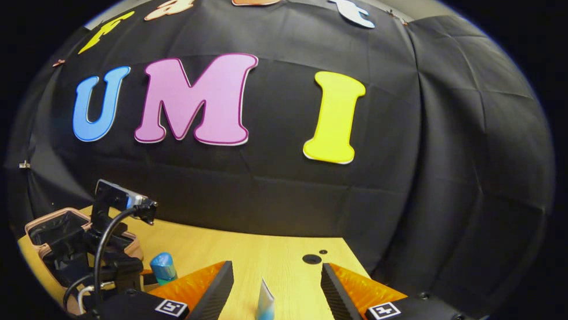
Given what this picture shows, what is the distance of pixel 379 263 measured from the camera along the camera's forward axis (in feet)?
2.04

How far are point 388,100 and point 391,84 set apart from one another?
0.08 metres

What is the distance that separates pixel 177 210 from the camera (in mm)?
521

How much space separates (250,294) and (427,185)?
0.71 m

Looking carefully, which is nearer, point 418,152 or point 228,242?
point 228,242

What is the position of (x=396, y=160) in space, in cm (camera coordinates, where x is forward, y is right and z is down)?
(57.1, 40.1, -1.3)

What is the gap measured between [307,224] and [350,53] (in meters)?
0.69

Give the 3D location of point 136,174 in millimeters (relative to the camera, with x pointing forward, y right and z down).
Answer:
(463, -485, 34)

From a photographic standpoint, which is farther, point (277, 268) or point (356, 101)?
point (356, 101)

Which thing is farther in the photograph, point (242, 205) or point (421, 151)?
point (421, 151)

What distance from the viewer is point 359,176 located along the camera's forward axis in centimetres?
55.3

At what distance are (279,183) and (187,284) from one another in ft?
1.46

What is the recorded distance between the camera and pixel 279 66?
18.82 inches

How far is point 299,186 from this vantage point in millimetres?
531

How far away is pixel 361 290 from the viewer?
0.255 feet

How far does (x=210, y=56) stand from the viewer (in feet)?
1.44

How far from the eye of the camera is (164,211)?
1.706ft
